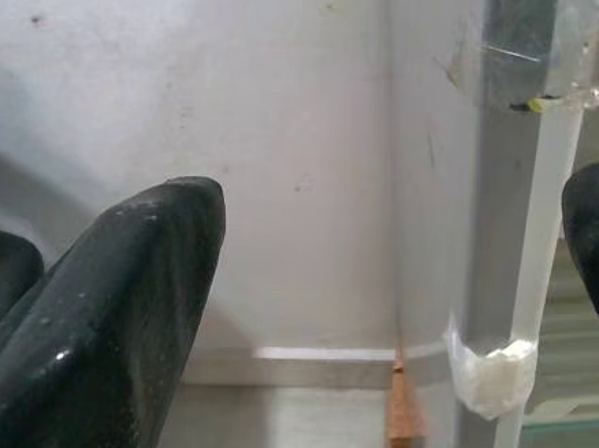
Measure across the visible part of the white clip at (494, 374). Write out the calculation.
Physical size ≈ 3.8 cm
Edges: (449, 361), (532, 386)
Size in pixels = √((532 - 449)² + (386 - 361)²) = 87 px
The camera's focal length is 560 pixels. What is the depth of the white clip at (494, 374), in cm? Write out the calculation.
Distance = focal length · physical size / size in pixels = 560 · 3.8 / 87 = 24.5 cm
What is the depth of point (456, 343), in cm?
22.1
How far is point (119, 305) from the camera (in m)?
0.062
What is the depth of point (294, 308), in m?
0.873
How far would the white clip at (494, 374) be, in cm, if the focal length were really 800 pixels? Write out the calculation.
Distance = focal length · physical size / size in pixels = 800 · 3.8 / 87 = 34.9 cm
